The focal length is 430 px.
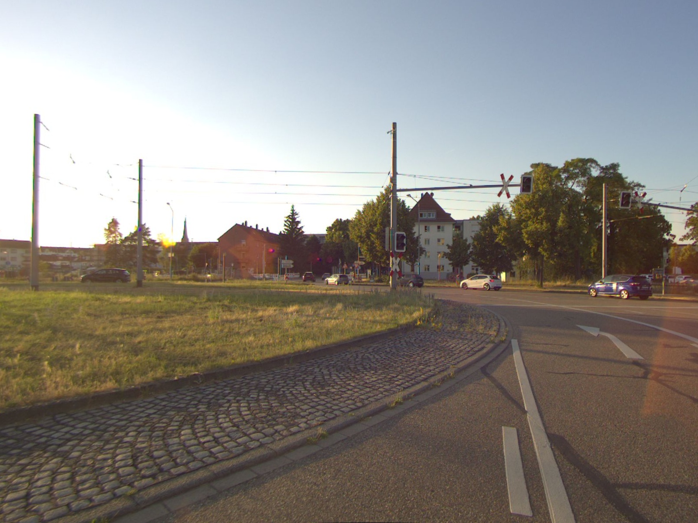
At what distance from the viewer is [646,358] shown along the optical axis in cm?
685

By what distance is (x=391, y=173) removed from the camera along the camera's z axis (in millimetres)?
22011

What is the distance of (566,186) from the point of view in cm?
4622

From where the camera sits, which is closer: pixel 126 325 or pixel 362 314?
pixel 126 325

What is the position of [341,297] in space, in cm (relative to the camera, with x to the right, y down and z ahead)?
(-24, 119, 1468)

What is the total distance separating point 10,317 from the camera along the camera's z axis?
8792 millimetres

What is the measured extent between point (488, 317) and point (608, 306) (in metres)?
8.35

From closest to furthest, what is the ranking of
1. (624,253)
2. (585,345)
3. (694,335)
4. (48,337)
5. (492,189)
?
(48,337) → (585,345) → (694,335) → (492,189) → (624,253)

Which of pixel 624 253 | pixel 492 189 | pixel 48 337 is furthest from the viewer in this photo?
pixel 624 253

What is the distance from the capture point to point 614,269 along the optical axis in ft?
169

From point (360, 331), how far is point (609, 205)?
140 ft

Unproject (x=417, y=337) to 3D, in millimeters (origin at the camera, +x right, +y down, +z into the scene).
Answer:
(1310, 1395, 8098)

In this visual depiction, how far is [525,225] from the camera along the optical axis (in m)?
38.7

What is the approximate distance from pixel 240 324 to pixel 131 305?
4558 mm

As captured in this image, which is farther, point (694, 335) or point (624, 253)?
point (624, 253)

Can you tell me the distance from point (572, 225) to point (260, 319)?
4077cm

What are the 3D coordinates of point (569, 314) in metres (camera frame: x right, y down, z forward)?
(7.13, 1.63, 13.49)

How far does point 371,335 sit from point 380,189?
48.0m

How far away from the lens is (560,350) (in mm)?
7460

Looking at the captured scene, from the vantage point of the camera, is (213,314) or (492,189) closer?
(213,314)

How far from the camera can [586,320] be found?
1176 centimetres

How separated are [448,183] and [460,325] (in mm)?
14275

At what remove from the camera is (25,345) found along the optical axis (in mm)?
6436
